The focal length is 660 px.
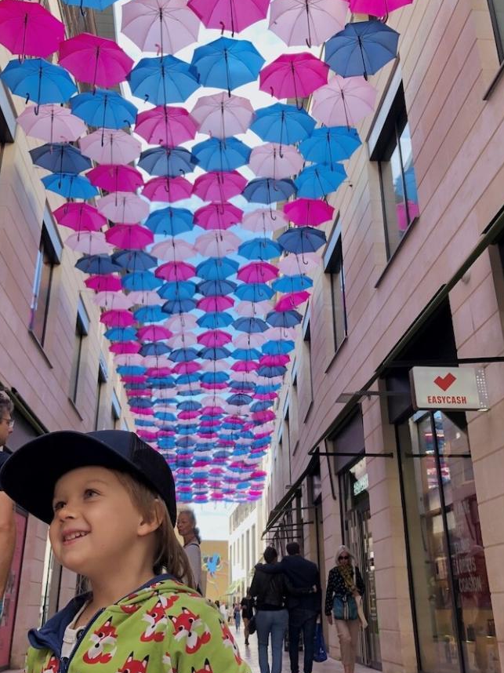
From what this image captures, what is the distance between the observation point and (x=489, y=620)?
682cm

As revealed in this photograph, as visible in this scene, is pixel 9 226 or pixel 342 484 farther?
pixel 342 484

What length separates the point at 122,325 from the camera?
1838 centimetres

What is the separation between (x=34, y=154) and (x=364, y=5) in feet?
20.0

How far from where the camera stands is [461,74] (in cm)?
764

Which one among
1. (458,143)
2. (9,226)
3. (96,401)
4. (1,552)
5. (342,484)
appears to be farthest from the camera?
(96,401)

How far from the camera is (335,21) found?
8969mm

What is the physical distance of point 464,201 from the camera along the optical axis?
754 centimetres

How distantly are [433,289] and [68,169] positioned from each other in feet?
22.2

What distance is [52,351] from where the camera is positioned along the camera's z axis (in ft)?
50.4

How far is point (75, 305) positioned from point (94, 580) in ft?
55.3

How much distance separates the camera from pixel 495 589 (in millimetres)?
6340

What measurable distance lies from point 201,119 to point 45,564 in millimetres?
10047

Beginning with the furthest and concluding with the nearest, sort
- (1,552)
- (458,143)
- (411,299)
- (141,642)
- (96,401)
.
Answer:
(96,401), (411,299), (458,143), (1,552), (141,642)

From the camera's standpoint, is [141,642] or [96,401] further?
[96,401]

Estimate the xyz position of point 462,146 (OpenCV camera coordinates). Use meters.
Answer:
(2.43, -2.19, 7.61)

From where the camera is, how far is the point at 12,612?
1208 cm

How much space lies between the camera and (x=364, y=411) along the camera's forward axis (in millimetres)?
11626

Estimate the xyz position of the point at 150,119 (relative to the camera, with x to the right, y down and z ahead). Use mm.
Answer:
(-1647, -3531, 10737)

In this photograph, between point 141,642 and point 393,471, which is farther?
point 393,471

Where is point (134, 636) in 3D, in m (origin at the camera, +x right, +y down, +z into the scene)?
(-0.23, 0.60, 1.32)

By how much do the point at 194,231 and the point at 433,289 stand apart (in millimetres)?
13658

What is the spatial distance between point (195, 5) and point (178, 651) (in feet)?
29.1
